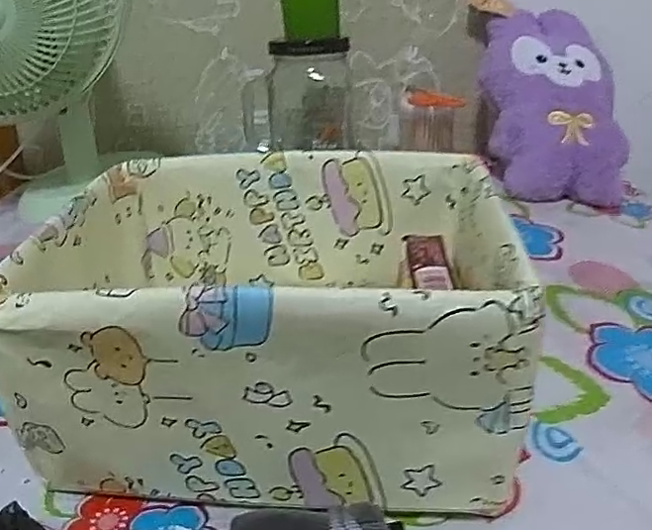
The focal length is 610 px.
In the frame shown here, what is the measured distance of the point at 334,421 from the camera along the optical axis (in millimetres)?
193

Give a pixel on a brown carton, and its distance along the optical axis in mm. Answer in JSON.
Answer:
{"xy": [427, 265], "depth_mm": 273}

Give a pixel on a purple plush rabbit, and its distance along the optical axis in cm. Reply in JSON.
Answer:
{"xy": [556, 111], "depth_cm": 51.7}

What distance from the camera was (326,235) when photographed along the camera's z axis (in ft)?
1.045

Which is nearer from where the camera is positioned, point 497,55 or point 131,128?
point 497,55

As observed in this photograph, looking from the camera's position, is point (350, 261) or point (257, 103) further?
point (257, 103)

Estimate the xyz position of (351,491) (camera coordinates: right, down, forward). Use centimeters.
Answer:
(1.0, 8.0, 20.7)

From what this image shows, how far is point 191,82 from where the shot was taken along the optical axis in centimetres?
65.9

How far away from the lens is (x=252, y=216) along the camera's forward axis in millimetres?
317

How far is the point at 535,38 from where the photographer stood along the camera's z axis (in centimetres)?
55.1

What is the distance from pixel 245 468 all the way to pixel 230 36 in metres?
0.543

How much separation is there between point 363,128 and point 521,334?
0.526m

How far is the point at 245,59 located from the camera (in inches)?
25.44

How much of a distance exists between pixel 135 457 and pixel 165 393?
1.43 inches

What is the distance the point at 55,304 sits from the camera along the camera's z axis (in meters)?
0.179

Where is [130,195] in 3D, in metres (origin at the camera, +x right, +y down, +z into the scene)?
(-0.103, -0.040, 0.314)

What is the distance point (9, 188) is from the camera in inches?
26.63

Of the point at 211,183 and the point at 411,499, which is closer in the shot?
the point at 411,499

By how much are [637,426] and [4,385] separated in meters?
0.274
